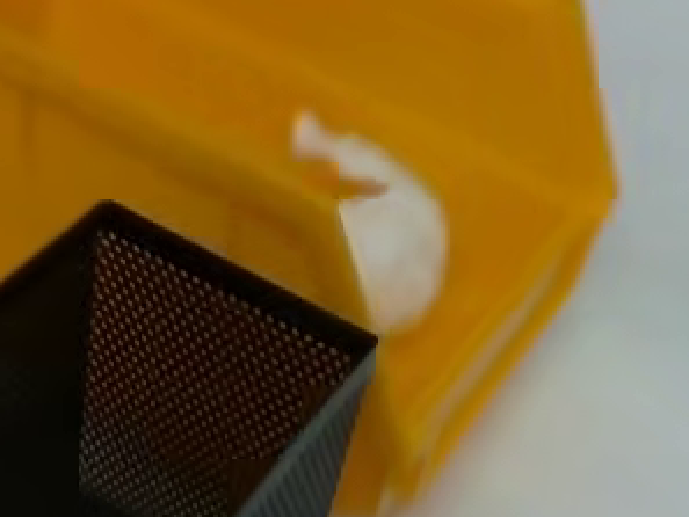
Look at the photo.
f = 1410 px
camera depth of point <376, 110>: 0.46 meters.
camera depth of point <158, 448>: 0.36 meters.
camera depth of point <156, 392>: 0.34 meters.
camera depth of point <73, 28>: 0.49 meters.
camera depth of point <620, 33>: 0.63 meters.
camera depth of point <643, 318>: 0.49 meters.
